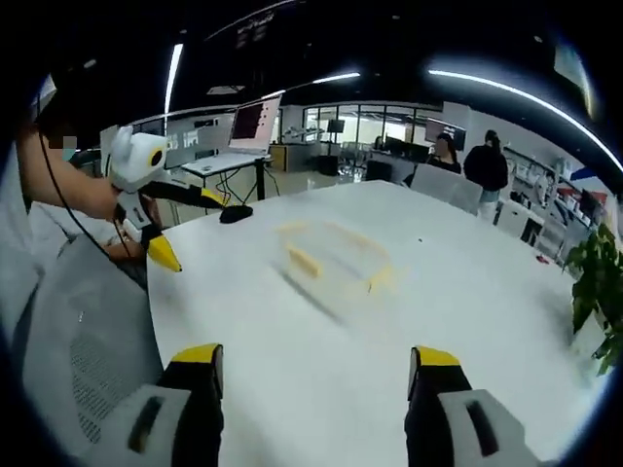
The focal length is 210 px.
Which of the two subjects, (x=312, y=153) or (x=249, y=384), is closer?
(x=249, y=384)

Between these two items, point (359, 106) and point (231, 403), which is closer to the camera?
point (231, 403)

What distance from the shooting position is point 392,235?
50.6cm

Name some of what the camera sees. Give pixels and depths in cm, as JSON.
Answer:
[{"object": "black mouse", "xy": [235, 213], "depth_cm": 54.0}]

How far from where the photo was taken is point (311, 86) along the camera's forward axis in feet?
14.693

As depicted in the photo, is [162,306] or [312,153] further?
[312,153]

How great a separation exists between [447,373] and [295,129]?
6168 millimetres

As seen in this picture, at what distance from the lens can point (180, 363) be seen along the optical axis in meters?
0.072

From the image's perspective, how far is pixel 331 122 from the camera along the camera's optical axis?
13.897ft

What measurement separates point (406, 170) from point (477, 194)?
3.305 metres

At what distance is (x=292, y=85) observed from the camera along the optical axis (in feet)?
13.510

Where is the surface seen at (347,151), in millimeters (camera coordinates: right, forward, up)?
(864, 4730, 2473)

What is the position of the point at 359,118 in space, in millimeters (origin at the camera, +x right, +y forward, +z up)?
(1310, 4793, 3663)

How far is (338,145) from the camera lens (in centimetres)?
473.5

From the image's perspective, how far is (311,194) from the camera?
2.569 feet

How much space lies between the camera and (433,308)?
288 mm

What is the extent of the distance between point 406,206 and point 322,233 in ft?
1.446

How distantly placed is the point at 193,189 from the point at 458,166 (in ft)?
7.122
